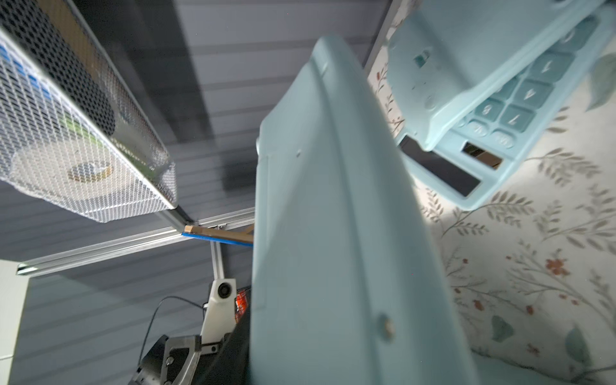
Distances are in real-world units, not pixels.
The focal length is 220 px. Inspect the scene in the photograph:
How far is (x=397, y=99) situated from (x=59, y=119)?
33.3cm

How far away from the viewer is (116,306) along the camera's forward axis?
67.6cm

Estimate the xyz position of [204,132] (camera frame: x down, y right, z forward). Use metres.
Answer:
(-0.101, -0.181, 0.417)

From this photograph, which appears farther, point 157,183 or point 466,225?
point 157,183

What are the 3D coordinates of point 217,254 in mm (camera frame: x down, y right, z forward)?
(217, -287, 765)

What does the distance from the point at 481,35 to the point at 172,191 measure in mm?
428

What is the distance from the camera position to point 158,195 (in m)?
0.32

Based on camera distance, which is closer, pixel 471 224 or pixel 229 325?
pixel 471 224

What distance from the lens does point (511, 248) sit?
207 millimetres

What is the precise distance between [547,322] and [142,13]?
0.48 m

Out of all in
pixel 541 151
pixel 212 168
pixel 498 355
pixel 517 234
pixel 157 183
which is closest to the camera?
pixel 541 151

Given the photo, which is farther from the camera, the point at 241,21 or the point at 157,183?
the point at 157,183

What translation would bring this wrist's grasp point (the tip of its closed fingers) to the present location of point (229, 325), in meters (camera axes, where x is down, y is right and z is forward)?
(0.136, -0.102, 0.221)

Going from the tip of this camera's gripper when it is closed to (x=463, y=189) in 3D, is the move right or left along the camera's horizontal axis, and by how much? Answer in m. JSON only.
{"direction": "right", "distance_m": 0.157}

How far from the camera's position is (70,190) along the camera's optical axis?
0.26 metres

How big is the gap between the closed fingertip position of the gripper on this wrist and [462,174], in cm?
20.5

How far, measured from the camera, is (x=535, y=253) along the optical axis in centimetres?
19.0

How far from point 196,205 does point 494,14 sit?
710 mm

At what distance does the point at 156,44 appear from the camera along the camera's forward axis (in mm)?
262

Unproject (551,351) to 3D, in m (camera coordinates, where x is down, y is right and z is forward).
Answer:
(0.135, 0.226, 0.193)

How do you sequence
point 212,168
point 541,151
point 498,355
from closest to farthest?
1. point 541,151
2. point 498,355
3. point 212,168

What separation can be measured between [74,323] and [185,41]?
85.3 cm

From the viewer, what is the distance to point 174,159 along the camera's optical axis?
460mm

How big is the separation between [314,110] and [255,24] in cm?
26.7

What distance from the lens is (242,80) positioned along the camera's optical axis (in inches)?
13.32

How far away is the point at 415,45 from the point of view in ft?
0.73

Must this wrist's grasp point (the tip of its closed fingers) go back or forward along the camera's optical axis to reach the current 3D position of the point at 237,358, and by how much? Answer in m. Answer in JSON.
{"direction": "back", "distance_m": 0.035}
